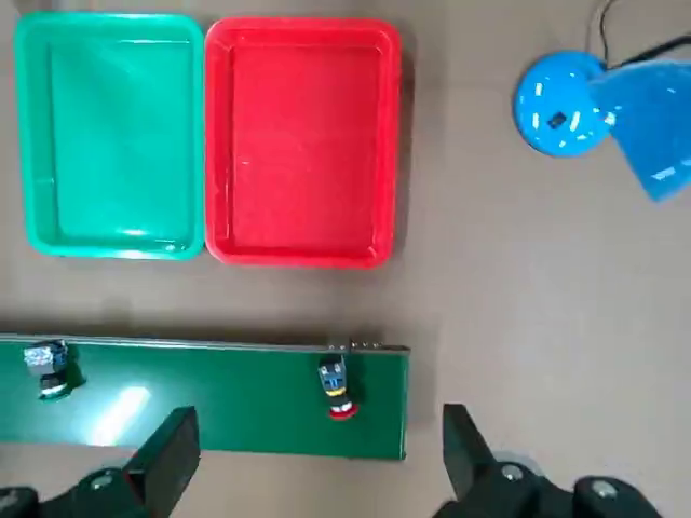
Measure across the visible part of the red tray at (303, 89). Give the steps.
Actual span ≈ 25.9 cm
Edges: (207, 142), (396, 142)
Span in pixels = 396 - 207 = 189 px
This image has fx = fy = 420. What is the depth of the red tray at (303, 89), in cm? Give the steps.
Distance from the camera = focal length · actual span / span in pixels = 420 · 25.9 / 189 = 57.6 cm
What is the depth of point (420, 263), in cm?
61.1
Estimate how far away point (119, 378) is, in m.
0.58
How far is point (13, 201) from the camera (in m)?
0.62
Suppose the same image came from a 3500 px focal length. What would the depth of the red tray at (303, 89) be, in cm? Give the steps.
Distance from the camera = focal length · actual span / span in pixels = 3500 · 25.9 / 189 = 479.6 cm
